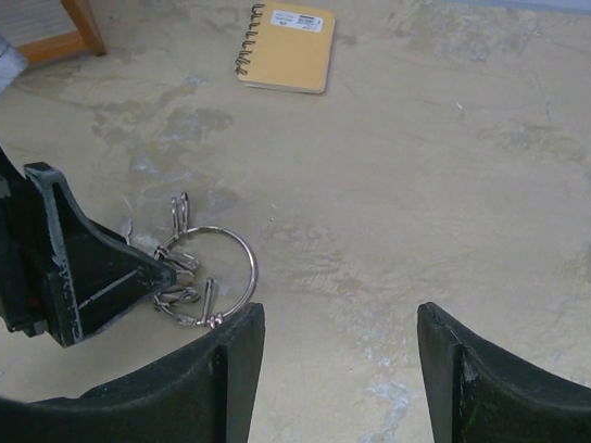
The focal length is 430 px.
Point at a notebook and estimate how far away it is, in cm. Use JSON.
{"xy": [287, 46], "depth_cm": 41.5}
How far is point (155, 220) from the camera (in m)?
0.355
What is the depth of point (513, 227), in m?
0.371
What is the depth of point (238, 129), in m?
0.391
